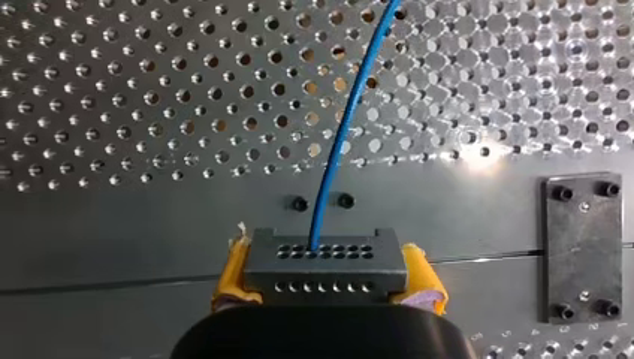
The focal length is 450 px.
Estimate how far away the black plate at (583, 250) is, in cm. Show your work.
True span ≈ 10.0 cm
Edges: (580, 174), (580, 322)
Span in the image = 322 - 174 = 148 px
Depth = focal length × true span / span in the image = 450 × 10.0 / 148 = 30.4 cm
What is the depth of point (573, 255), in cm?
29.8
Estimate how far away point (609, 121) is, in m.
0.29
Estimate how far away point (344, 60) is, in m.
0.28
